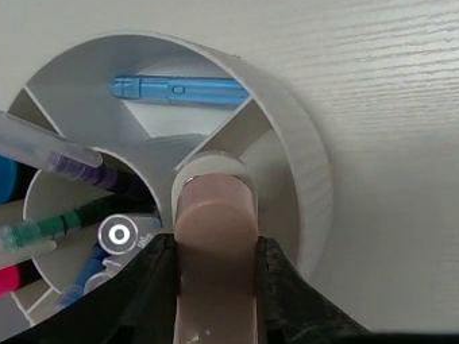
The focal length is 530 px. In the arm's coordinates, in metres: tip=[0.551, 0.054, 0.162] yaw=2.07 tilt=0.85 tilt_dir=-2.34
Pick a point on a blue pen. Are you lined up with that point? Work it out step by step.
Blue pen: pixel (212, 91)
Where the gripper would land if it went straight down: (217, 249)
Error right in the image ≈ -0.041 m
Error up in the image ≈ 0.054 m
Image right, in the arm's axes = (cos(yaw), sin(yaw)) = (cos(2.07), sin(2.07)) = (-0.479, 0.878)
Image up, in the arm's axes = (-sin(yaw), cos(yaw)) = (-0.878, -0.479)
Move = error right × image right + error up × image up = -0.041 × (-0.479, 0.878) + 0.054 × (-0.878, -0.479) = (-0.028, -0.062) m
Goal = tip + move = (0.551, 0.054) + (-0.028, -0.062) = (0.523, -0.008) m
Length of the move = √((-0.028)² + (-0.062)²) = 0.068 m
Lined up (within 0.02 m)? 0.068 ≥ 0.02, so no
